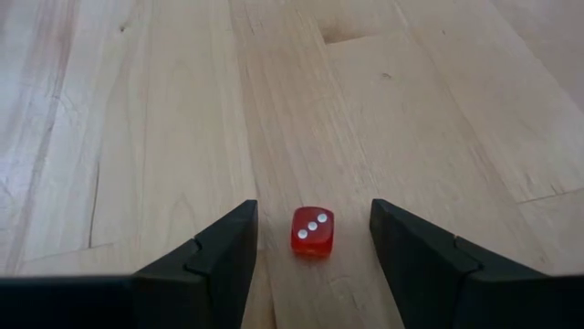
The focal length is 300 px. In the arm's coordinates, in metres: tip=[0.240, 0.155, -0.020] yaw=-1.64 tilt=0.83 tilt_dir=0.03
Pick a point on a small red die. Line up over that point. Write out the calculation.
Small red die: at (312, 230)
Spot straight below the gripper: (319, 212)
Error right in the image ≈ -0.002 m
Error up in the image ≈ -0.008 m
Image right, in the arm's axes = (cos(yaw), sin(yaw)) = (cos(-1.64), sin(-1.64)) = (-0.069, -0.998)
Image up, in the arm's axes = (-sin(yaw), cos(yaw)) = (0.998, -0.069)
Move = error right * image right + error up * image up = -0.002 * (-0.069, -0.998) + (-0.008) * (0.998, -0.069) = (-0.008, 0.003) m
New position = tip + move = (0.240, 0.155) + (-0.008, 0.003) = (0.232, 0.158) m
Length of the move = sqrt((-0.008)^2 + 0.003^2) = 0.009 m
Lined up before moving (within 0.02 m)? 0.009 < 0.02, so yes
